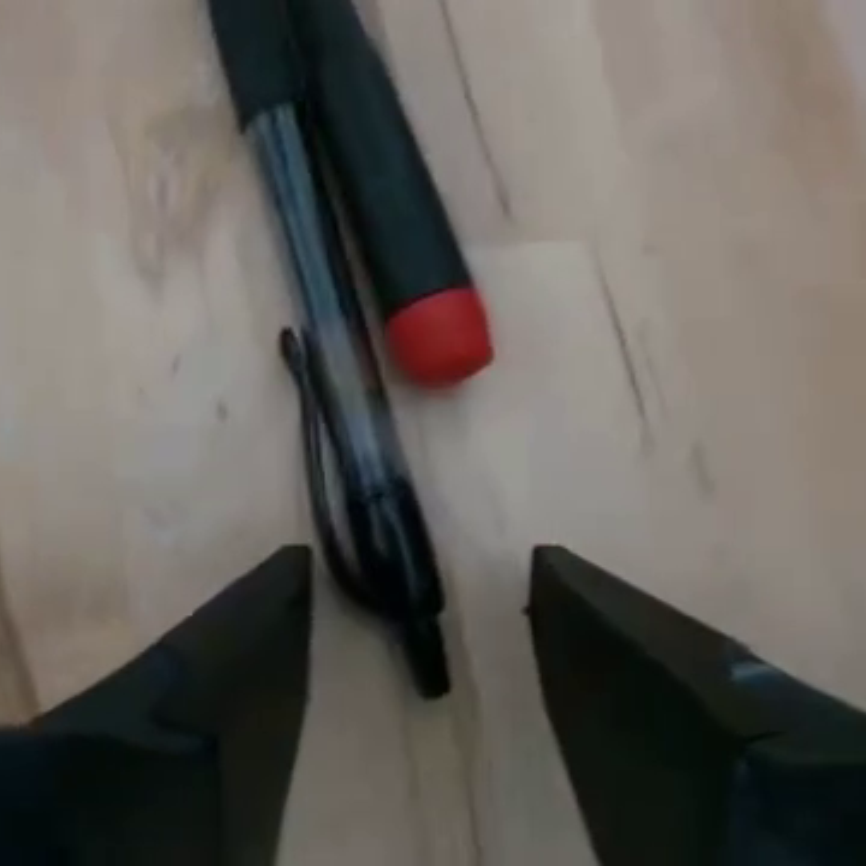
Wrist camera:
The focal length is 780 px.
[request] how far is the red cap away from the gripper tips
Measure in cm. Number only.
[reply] 3.3
